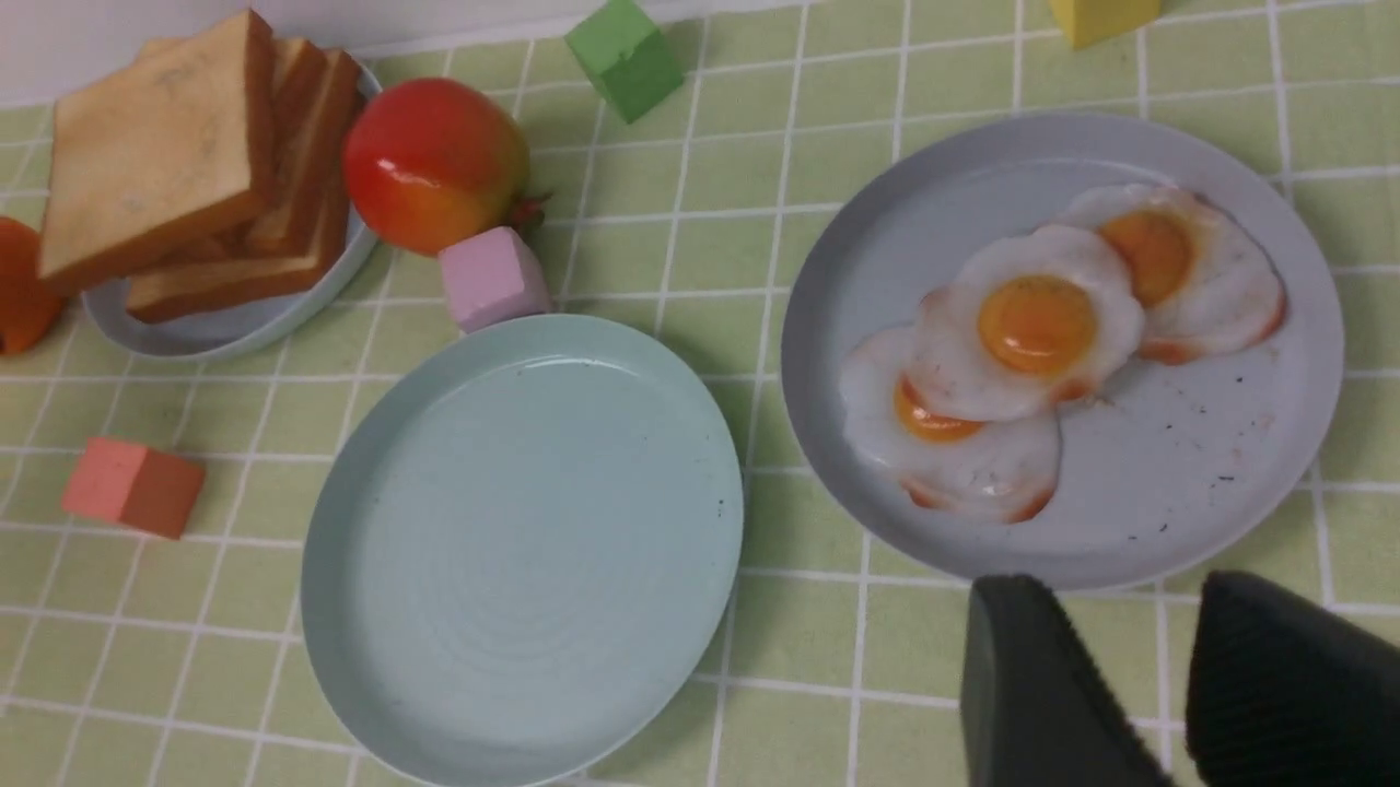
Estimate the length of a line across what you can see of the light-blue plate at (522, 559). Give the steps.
True span ~ 18.6 cm
Opposite edges: (363, 743), (681, 361)
Apparent span = sqrt((681 - 363)**2 + (743 - 361)**2) = 497 px
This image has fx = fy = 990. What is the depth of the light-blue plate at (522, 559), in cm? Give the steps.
Distance from the camera = focal length * true span / apparent span = 990 * 18.6 / 497 = 37.1 cm
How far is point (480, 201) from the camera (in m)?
0.420
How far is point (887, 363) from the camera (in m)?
0.375
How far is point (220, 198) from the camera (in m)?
0.434
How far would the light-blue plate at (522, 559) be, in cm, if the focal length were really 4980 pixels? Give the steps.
Distance from the camera = focal length * true span / apparent span = 4980 * 18.6 / 497 = 186.4 cm
